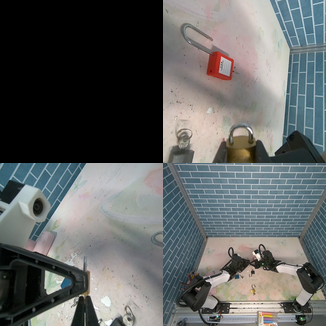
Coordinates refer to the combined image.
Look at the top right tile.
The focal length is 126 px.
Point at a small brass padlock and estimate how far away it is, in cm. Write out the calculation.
Pixel: (241, 154)
Edges: (226, 146), (254, 146)
Size in pixels = 254 - 226 = 28 px
True size ≈ 1.8 cm
Depth = focal length * true size / size in pixels = 126 * 1.8 / 28 = 8.1 cm
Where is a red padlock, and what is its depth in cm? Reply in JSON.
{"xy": [220, 65], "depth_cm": 21.7}
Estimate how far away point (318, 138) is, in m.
0.61
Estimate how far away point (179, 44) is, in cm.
17.7
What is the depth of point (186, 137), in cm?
17.9
